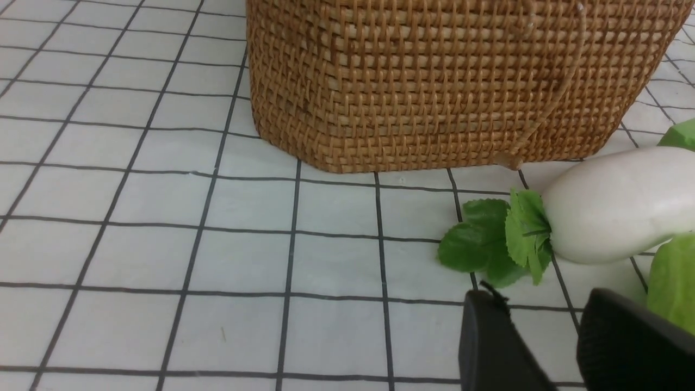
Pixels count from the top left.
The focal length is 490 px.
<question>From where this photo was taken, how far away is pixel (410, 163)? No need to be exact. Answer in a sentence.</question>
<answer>Pixel (410, 163) sits about 308 mm away.</answer>
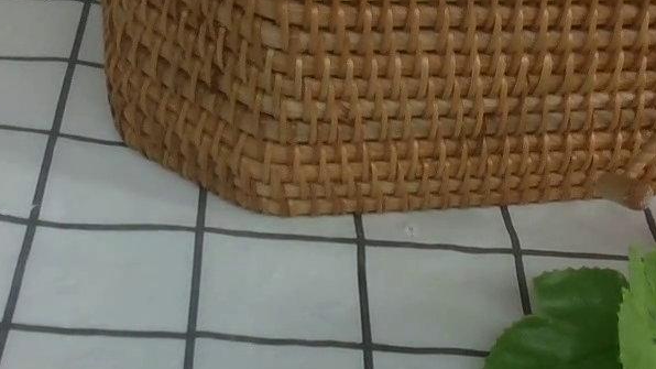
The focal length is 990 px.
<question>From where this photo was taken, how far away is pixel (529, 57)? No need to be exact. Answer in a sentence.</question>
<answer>Pixel (529, 57) sits about 286 mm away.</answer>
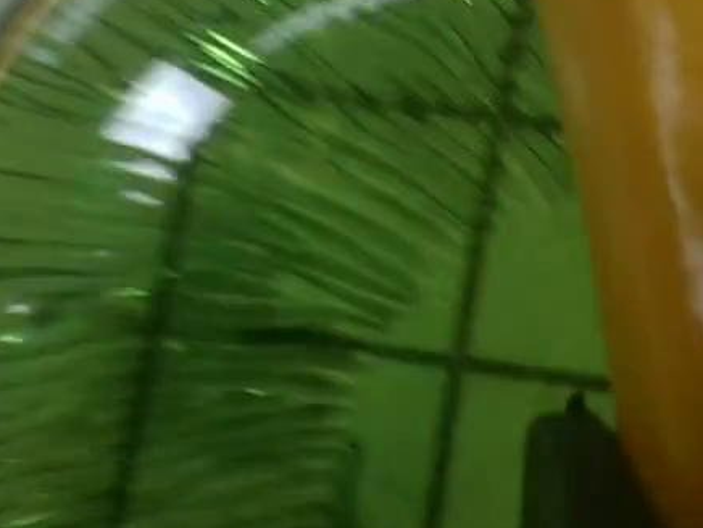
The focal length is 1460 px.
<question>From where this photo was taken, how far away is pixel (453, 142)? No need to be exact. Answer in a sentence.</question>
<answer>Pixel (453, 142) sits about 239 mm away.</answer>
